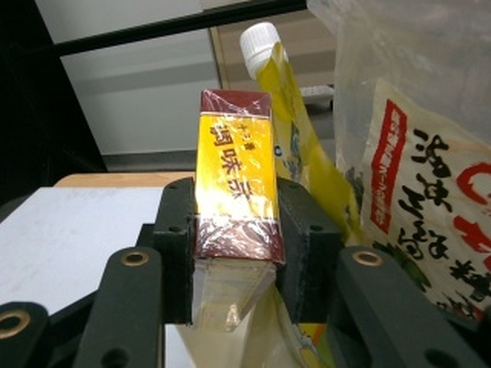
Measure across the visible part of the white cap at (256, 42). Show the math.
Physical size: about 2.0 cm
Edges: (245, 60), (269, 23)
Apparent size = sqrt((269 - 245)^2 + (60 - 23)^2) = 44 px
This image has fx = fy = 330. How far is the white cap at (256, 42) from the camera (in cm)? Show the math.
Distance from the camera = focal length * physical size / apparent size = 330 * 2.0 / 44 = 15.0 cm
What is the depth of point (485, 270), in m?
0.126
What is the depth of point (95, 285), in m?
0.345
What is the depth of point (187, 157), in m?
1.618
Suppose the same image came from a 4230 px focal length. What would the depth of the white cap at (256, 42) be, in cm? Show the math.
Distance from the camera = focal length * physical size / apparent size = 4230 * 2.0 / 44 = 192.3 cm
